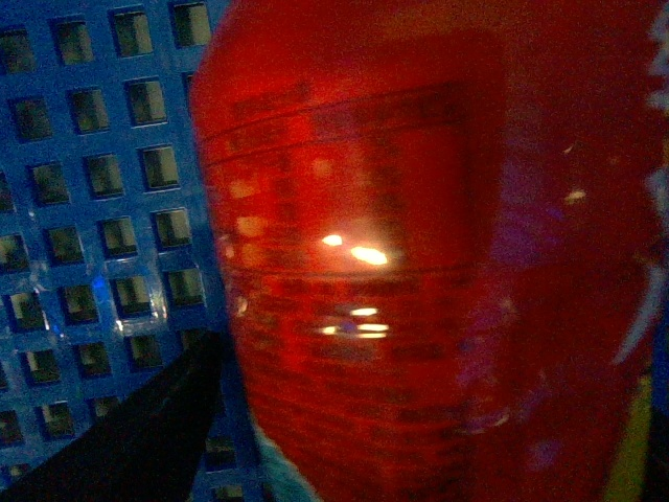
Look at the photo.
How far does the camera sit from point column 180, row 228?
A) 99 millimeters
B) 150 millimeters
A
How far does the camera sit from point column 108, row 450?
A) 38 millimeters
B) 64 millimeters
B
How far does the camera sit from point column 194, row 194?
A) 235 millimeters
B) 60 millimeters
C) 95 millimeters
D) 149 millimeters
C
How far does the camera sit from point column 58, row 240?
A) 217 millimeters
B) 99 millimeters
B
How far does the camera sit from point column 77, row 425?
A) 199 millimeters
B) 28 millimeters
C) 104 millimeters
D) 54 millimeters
C
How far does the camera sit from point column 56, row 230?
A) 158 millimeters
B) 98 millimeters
B
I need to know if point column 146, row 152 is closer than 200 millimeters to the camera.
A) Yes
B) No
A
